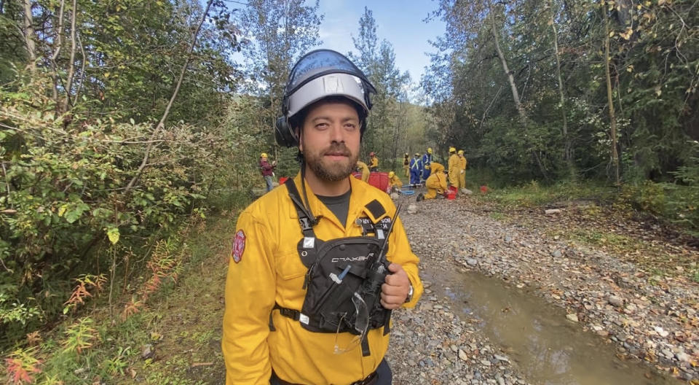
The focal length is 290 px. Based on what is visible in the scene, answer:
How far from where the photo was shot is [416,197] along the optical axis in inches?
547

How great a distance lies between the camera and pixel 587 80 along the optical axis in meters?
10.9

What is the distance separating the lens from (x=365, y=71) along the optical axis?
94.9 ft

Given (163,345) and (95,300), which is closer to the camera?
(163,345)

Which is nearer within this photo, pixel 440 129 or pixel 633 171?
pixel 633 171

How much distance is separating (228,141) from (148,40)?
246 cm

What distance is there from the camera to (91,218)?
142 inches

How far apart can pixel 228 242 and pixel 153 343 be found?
3784 mm

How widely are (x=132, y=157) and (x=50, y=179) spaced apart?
1.08 metres

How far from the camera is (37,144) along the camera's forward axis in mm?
2961

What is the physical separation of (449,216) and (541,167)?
6455 mm

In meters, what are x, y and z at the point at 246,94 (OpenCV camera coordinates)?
(-3.07, -2.91, 8.57)

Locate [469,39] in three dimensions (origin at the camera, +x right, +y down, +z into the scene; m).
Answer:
(6.42, -8.17, 15.43)

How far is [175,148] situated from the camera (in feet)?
12.9

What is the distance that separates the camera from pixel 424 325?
4270 millimetres

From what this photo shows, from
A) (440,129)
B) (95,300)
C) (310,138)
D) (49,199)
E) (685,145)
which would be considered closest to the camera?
(310,138)

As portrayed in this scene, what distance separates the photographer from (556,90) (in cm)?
1397

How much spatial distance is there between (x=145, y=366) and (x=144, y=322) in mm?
925

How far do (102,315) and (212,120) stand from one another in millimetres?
5206

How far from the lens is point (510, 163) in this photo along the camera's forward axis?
15414 millimetres

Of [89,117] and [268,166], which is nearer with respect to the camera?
[89,117]

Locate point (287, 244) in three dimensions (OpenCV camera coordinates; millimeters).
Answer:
(-306, 259, 1433)

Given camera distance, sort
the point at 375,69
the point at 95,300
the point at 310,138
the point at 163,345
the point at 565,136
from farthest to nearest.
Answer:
the point at 375,69
the point at 565,136
the point at 95,300
the point at 163,345
the point at 310,138
